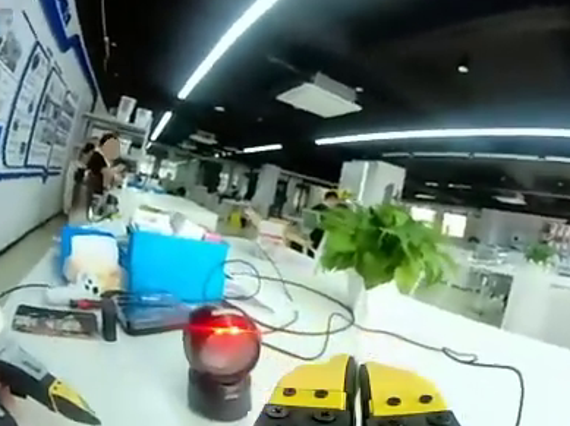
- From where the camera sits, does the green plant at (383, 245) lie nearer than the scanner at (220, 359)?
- no
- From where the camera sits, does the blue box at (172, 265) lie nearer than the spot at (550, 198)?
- yes
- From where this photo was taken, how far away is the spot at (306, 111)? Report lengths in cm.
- 495.3 cm
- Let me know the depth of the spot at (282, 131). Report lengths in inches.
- 222.8 in
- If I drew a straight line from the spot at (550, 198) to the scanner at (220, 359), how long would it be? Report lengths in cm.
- 576.2 cm
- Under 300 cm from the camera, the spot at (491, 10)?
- yes
